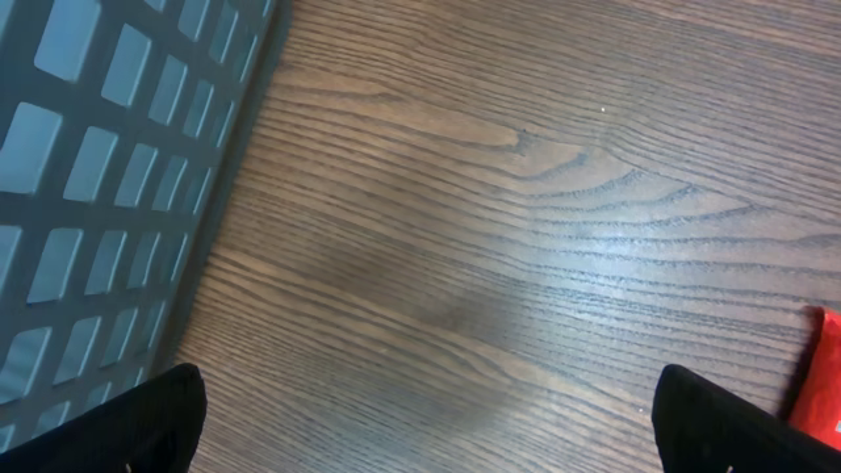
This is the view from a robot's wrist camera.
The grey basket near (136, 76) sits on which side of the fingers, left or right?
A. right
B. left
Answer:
B
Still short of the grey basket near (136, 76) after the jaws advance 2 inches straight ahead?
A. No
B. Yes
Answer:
B
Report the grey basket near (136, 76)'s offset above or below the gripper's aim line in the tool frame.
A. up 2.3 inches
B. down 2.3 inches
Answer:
A
